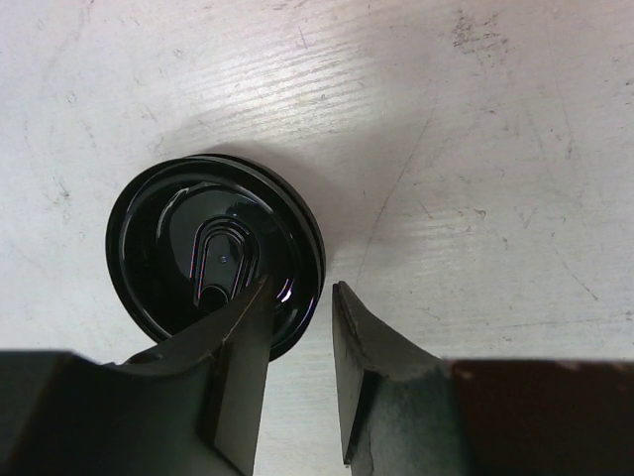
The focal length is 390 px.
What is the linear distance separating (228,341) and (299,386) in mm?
142

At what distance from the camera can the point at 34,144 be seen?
182 mm

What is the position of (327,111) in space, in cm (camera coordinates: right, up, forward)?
(0.5, 5.2, 15.5)

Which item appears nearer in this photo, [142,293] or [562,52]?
[562,52]

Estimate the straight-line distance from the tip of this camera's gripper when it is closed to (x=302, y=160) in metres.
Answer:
0.054

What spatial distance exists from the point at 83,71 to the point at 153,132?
3.8 centimetres

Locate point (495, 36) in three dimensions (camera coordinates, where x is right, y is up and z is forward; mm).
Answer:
(64, 72, 135)

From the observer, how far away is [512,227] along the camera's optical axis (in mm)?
161

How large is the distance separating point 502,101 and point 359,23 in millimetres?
60

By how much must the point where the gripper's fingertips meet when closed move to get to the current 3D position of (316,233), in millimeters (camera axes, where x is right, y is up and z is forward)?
(6, 21, 19)

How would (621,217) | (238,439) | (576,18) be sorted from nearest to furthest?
(238,439) → (576,18) → (621,217)

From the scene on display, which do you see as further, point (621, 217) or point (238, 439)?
point (621, 217)

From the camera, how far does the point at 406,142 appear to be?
0.507 feet

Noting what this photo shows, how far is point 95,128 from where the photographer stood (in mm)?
174

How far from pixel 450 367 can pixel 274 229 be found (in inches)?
5.22

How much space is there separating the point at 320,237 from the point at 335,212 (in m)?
0.013

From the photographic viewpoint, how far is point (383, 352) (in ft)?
0.259

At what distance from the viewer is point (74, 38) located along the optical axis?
6.29 inches

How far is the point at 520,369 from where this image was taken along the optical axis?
32 mm

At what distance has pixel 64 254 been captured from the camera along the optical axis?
206 mm

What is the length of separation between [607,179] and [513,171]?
35 millimetres

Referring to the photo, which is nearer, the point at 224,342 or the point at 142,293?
the point at 224,342

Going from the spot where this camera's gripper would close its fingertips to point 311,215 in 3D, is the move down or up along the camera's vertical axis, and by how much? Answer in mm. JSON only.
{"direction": "up", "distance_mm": 29}

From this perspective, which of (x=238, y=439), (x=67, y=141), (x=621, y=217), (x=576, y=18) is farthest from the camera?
(x=67, y=141)

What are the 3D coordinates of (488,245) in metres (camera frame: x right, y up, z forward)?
(0.074, -0.001, 0.165)

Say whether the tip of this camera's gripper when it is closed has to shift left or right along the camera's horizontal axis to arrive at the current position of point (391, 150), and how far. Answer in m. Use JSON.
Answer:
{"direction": "right", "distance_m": 0.036}

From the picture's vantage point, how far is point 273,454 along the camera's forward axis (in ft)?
0.786
